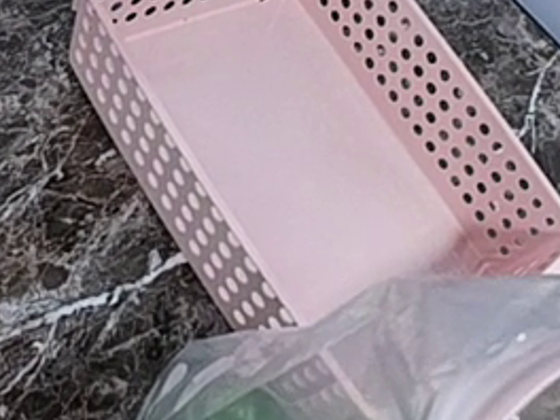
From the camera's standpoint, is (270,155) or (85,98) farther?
(270,155)

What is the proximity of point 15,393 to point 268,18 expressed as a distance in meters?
0.31

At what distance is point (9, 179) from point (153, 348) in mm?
123

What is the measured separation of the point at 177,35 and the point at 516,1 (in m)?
0.37

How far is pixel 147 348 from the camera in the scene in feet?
1.26

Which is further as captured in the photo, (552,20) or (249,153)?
(552,20)

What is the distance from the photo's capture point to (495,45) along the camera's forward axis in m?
0.62

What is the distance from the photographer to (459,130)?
1.562 ft

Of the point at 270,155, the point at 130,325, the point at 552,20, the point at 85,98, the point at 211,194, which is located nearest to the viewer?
the point at 211,194

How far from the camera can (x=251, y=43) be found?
50.0cm

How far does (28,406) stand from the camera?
346 mm

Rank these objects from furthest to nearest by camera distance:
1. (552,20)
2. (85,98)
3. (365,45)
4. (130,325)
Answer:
(552,20), (365,45), (85,98), (130,325)

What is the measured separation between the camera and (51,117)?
42.0cm

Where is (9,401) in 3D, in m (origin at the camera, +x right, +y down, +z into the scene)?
(-0.138, 0.096, 0.344)

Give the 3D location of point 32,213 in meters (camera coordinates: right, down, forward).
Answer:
(-0.138, 0.003, 0.391)

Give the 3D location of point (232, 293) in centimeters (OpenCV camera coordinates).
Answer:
(-2.5, 4.3, 37.8)

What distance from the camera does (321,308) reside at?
0.43m

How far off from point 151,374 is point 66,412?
0.167 feet

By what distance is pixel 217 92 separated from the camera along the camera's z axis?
0.47m

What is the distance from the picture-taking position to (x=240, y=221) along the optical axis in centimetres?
43.8

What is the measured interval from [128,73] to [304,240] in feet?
0.51

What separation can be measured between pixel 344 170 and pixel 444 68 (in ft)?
0.31

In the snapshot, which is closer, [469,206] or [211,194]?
[211,194]
